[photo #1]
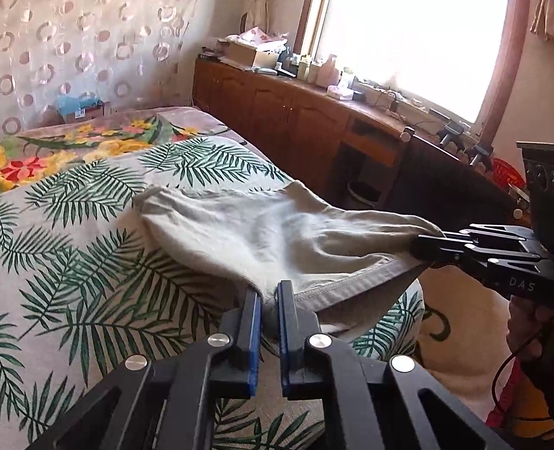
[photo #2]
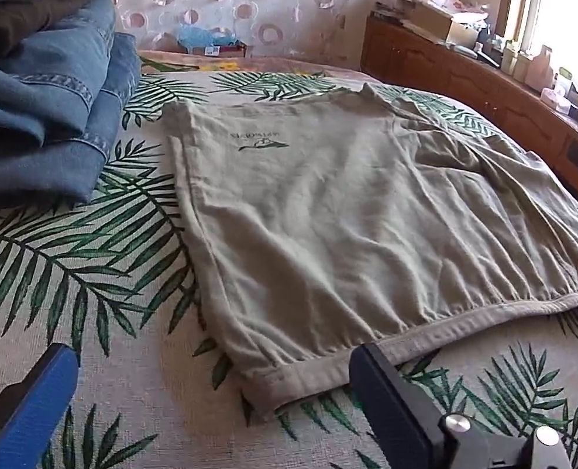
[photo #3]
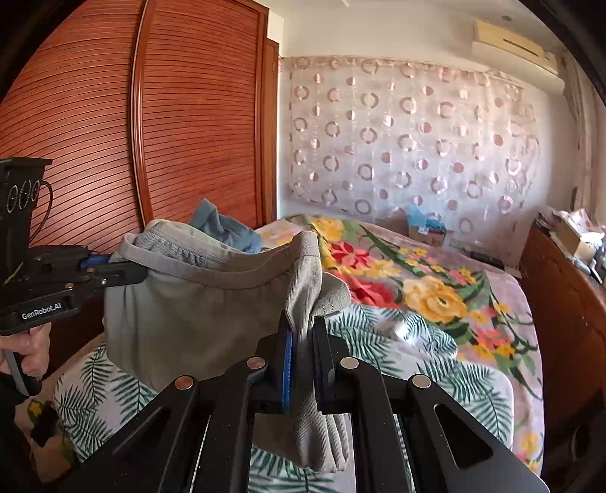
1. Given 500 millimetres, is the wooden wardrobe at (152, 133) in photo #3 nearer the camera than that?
No.
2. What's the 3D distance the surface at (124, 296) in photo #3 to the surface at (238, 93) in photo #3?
Around 1144 millimetres.
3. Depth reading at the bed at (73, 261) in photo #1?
Around 222 millimetres.
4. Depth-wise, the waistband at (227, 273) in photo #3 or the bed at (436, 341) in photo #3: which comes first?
The waistband.
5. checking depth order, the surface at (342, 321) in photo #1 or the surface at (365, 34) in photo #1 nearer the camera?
The surface at (342, 321) in photo #1.
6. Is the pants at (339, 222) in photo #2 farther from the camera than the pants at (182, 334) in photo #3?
Yes.
